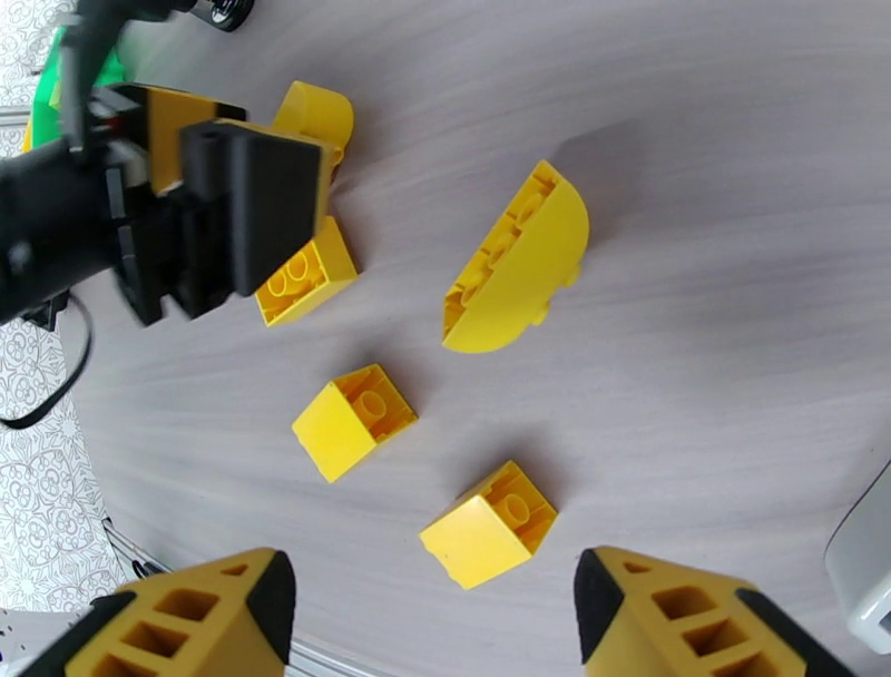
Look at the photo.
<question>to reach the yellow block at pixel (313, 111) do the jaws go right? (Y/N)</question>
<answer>N.</answer>
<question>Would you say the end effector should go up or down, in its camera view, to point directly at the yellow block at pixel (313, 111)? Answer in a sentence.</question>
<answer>The answer is up.</answer>
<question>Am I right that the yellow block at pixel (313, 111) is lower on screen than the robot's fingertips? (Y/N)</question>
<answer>N.</answer>
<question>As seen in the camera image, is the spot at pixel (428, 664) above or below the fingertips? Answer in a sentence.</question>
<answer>The spot at pixel (428, 664) appears below the fingertips in the camera image.</answer>
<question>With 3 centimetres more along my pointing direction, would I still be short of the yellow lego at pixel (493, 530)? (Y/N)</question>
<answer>Y.</answer>
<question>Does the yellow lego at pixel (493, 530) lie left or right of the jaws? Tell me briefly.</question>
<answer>Right!</answer>
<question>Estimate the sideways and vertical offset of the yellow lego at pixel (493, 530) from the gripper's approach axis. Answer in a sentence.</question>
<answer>Move the gripper 1.6 centimetres to the right and 4.7 centimetres down.</answer>
